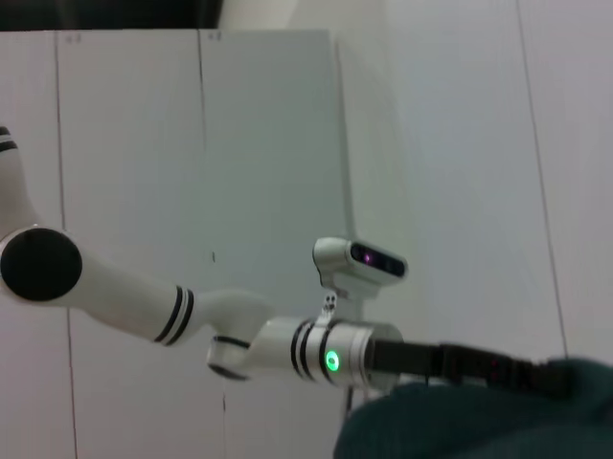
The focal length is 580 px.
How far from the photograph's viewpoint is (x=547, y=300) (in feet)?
2.52

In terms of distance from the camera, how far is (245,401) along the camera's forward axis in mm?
1480

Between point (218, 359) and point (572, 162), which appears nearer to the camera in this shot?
point (218, 359)

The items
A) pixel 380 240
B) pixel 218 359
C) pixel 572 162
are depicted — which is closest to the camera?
pixel 218 359

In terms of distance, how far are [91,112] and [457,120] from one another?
0.96 meters

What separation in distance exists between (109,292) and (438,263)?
68.0cm

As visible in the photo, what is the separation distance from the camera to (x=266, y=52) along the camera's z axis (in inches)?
60.39

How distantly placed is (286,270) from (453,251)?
1.968 ft

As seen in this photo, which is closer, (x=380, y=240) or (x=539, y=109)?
(x=539, y=109)

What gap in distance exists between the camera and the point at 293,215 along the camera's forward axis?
1508 millimetres

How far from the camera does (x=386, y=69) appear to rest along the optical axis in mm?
1238

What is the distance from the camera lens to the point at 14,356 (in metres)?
1.44

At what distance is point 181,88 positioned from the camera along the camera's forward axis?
4.930ft

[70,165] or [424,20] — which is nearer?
[424,20]

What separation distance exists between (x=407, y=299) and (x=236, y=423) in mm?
593

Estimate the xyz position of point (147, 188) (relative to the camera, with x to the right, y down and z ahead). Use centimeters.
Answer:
(-41.8, -10.9, 147.4)

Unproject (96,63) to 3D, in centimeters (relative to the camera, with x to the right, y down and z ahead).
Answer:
(-55.0, -42.8, 148.6)

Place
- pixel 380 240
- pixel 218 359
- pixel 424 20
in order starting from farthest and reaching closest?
pixel 380 240 > pixel 424 20 > pixel 218 359

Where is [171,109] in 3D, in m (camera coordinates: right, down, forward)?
(-0.362, -0.315, 1.496)

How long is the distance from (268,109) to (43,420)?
0.97m

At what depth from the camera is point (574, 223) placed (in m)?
0.71

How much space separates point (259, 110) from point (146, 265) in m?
0.49

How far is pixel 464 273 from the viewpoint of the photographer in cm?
96.1
